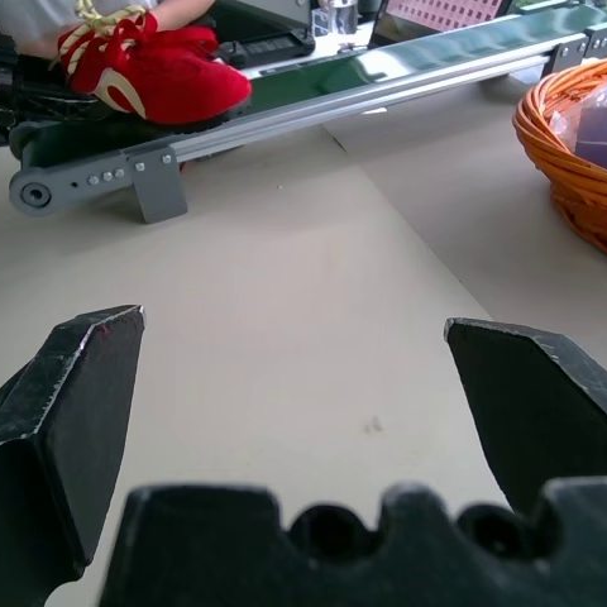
Query: How wide is the shoe where the fingers would close on it?
(A) 2.6 in
(B) 6.4 in
(C) 10.0 in
(D) 4.0 in
Result: A
Query: The shoe — how long is it?
(A) 5.8 in
(B) 3.5 in
Result: A
